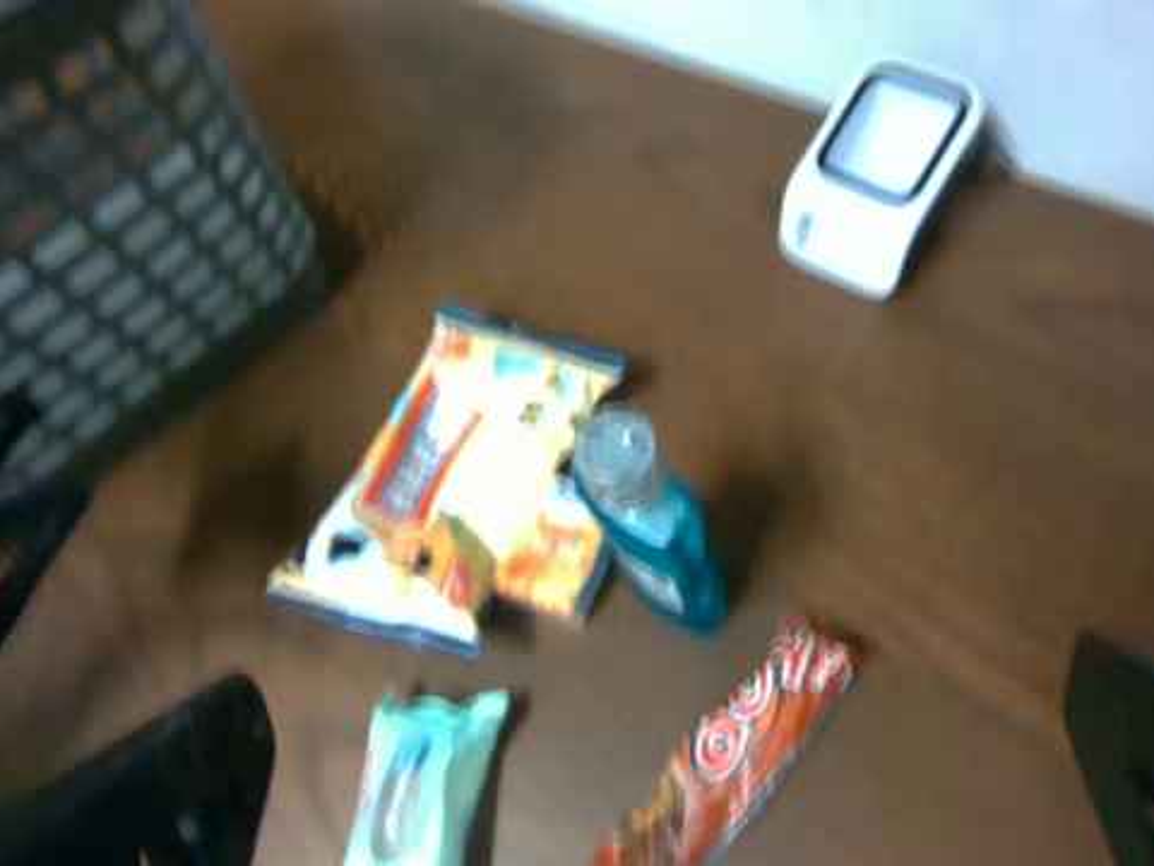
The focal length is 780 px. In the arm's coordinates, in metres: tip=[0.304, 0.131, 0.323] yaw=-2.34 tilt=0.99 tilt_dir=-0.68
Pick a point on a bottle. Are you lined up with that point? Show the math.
Bottle: pixel (643, 503)
Going straight down, the gripper lands at: (736, 859)
Gap right in the picture: about -0.025 m
Gap up in the picture: about 0.118 m
Picture right, in the arm's axes = (cos(yaw), sin(yaw)) = (cos(-2.34), sin(-2.34)) = (-0.696, -0.718)
Picture up, in the arm's axes = (-sin(yaw), cos(yaw)) = (0.718, -0.696)
Move = gap right * picture right + gap up * picture up = -0.025 * (-0.696, -0.718) + 0.118 * (0.718, -0.696) = (0.102, -0.064) m
Target = tip + move = (0.304, 0.131) + (0.102, -0.064) = (0.406, 0.067) m
Distance to move = sqrt(0.102^2 + (-0.064)^2) = 0.120 m
Lined up (within 0.02 m)? 0.120 >= 0.02, so no
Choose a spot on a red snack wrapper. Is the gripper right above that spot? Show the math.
Red snack wrapper: pixel (729, 761)
Going straight down, the gripper lands at: (736, 859)
Gap right in the picture: about 0.000 m
Gap up in the picture: about 0.040 m
Picture right, in the arm's axes = (cos(yaw), sin(yaw)) = (cos(-2.34), sin(-2.34)) = (-0.696, -0.718)
Picture up, in the arm's axes = (-sin(yaw), cos(yaw)) = (0.718, -0.696)
Move = gap right * picture right + gap up * picture up = 0.000 * (-0.696, -0.718) + 0.040 * (0.718, -0.696) = (0.029, -0.028) m
Target = tip + move = (0.304, 0.131) + (0.029, -0.028) = (0.333, 0.103) m
Distance to move = sqrt(0.029^2 + (-0.028)^2) = 0.040 m
Lined up (within 0.02 m)? 0.040 >= 0.02, so no
